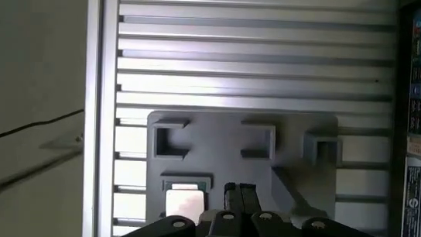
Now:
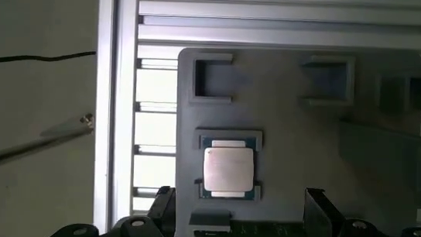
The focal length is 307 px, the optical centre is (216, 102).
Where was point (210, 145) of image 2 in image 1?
[170, 187]
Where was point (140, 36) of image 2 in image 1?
[118, 101]
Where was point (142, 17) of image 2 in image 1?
[120, 85]
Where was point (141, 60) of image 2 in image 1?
[119, 119]
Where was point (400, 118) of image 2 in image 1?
[320, 166]
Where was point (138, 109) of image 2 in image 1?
[117, 157]
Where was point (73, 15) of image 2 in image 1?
[71, 35]
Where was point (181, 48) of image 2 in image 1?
[150, 110]
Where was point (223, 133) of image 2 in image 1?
[181, 178]
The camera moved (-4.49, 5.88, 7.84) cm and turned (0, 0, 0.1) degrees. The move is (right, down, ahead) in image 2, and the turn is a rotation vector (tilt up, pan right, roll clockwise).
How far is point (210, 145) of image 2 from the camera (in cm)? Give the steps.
In image 1: (170, 187)
Lens distortion: small
With the camera's turn undone = (170, 187) rotated by (0, 0, -0.1) degrees = (170, 187)
Shift in y = 187 - 145 = 42 px
Pixels from centre = 187 - 102 = 85 px
Depth = (focal length · move down - pixels from centre · move ahead) / shift = (307 · 5.88 - 85 · 7.84) / 42 = (1805.16 - 666.4) / 42 = 1138.76 / 42 = 27.1 cm
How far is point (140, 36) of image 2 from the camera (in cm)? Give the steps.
In image 1: (118, 101)
Lens distortion: small
With the camera's turn undone = (118, 101) rotated by (0, 0, -0.1) degrees = (118, 101)
Shift in y = 101 - 36 = 65 px
Pixels from centre = 101 - 102 = -1 px
Depth = (focal length · move down - pixels from centre · move ahead) / shift = (307 · 5.88 - (-1) · 7.84) / 65 = (1805.16 - (-7.84)) / 65 = 1813 / 65 = 27.9 cm
